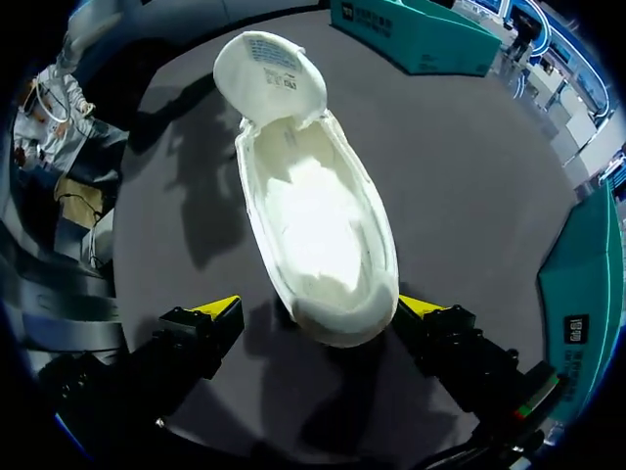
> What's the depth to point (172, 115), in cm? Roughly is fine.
About 31 cm.
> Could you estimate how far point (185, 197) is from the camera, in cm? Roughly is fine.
Its depth is about 24 cm.
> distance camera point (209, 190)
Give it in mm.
I'd estimate 236 mm.
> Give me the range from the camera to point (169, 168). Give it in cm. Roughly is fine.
I'd say 26 cm.
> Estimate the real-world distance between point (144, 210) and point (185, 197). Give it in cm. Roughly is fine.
The distance is about 9 cm.
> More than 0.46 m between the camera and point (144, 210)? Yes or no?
No.
